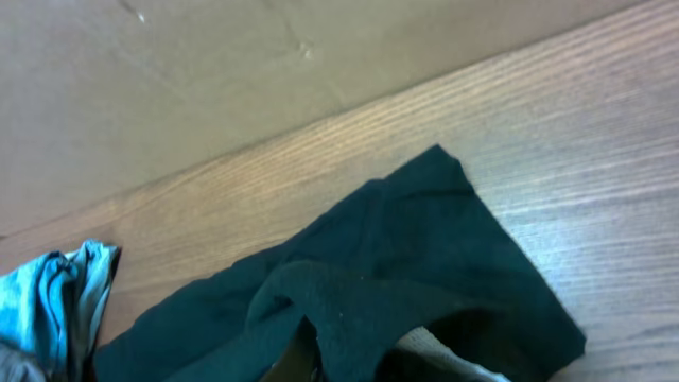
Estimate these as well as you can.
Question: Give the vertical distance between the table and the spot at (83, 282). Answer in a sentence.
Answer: Its height is 0.033 metres.

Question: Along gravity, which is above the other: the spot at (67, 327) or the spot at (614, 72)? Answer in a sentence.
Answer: It's the spot at (67, 327).

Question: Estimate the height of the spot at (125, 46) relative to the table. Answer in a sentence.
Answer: It's 0.191 metres up.

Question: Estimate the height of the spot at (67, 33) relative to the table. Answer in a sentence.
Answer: Its height is 0.226 metres.

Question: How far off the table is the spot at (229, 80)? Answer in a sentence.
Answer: It's 0.106 metres up.

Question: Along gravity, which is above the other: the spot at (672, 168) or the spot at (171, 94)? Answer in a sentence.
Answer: The spot at (171, 94) is higher.

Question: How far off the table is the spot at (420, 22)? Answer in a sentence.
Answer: It's 0.072 metres up.

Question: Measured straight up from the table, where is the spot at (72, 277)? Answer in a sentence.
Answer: It's 0.048 metres up.

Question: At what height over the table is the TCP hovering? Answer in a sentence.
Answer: The tips are 0.230 metres up.

